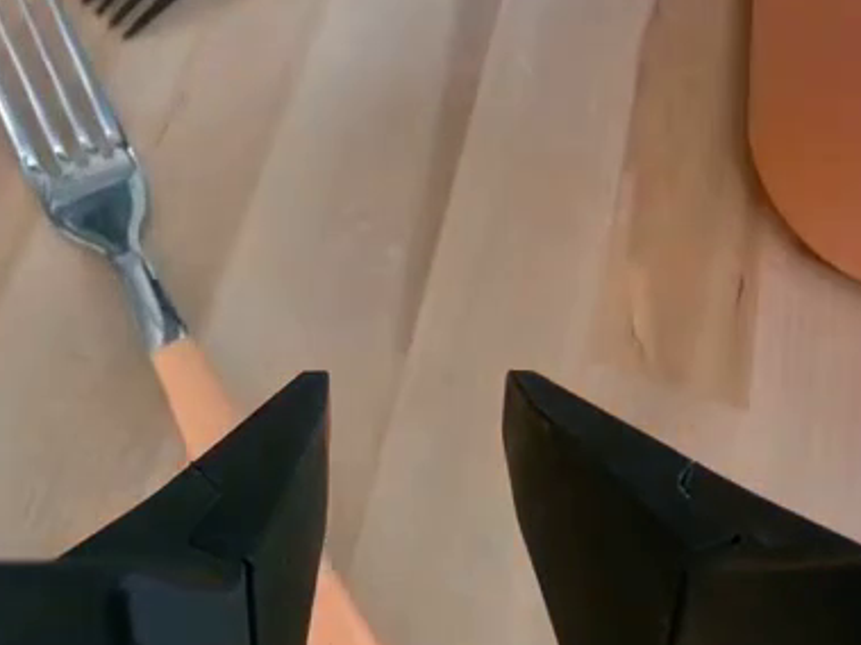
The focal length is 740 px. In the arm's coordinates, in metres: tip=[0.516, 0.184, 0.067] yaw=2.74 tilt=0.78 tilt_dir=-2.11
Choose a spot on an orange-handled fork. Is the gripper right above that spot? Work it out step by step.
Orange-handled fork: at (132, 253)
Going straight down, the gripper lands at: (375, 474)
Error right in the picture ≈ -0.056 m
Error up in the picture ≈ 0.047 m
Picture right, in the arm's axes = (cos(yaw), sin(yaw)) = (cos(2.74), sin(2.74)) = (-0.920, 0.391)
Picture up, in the arm's axes = (-sin(yaw), cos(yaw)) = (-0.391, -0.920)
Move = error right × picture right + error up × picture up = -0.056 × (-0.920, 0.391) + 0.047 × (-0.391, -0.920) = (0.033, -0.065) m
Goal = tip + move = (0.516, 0.184) + (0.033, -0.065) = (0.549, 0.119) m
Distance to move = √(0.033² + (-0.065)²) = 0.073 m
Lined up (within 0.02 m)? 0.073 ≥ 0.02, so no
